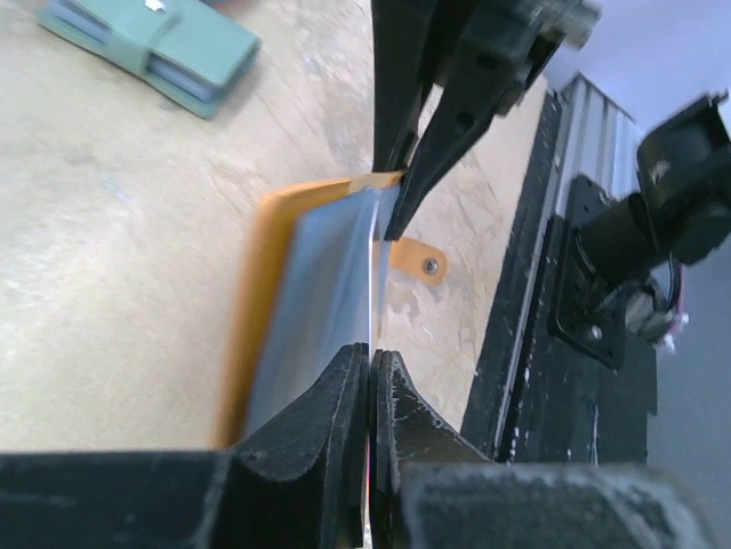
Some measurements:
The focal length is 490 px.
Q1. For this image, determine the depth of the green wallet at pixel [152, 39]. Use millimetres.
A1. 285 mm

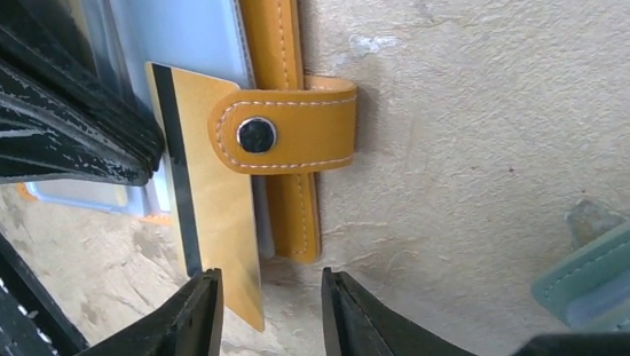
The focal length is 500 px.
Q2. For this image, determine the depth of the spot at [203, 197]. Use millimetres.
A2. 159 mm

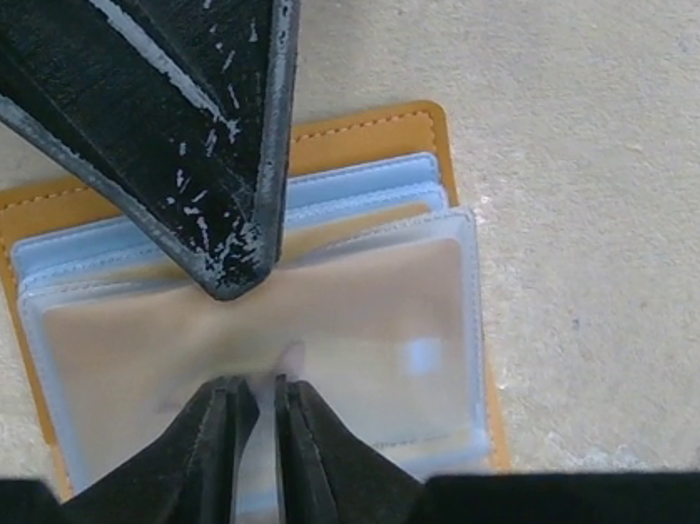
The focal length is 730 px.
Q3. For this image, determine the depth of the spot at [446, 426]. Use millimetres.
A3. 169 mm

